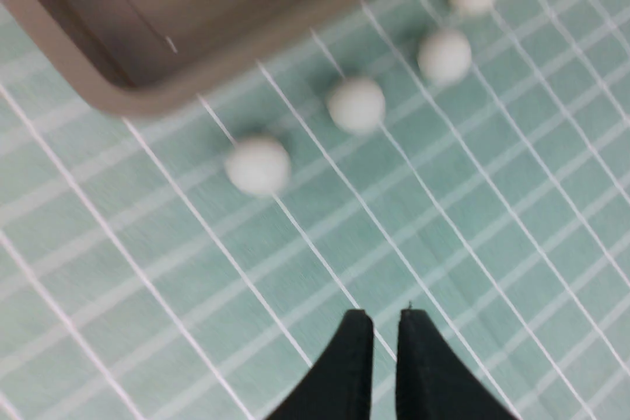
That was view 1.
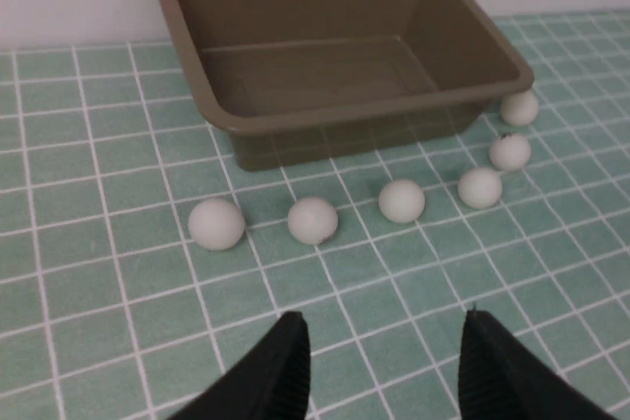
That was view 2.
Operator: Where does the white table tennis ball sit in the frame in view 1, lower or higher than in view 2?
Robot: higher
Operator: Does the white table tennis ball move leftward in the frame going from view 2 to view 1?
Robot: no
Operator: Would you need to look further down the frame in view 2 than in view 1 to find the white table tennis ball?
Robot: yes
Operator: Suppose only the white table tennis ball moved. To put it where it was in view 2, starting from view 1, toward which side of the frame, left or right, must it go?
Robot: left
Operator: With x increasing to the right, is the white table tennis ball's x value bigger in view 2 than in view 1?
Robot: no
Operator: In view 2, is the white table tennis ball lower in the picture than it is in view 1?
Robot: yes
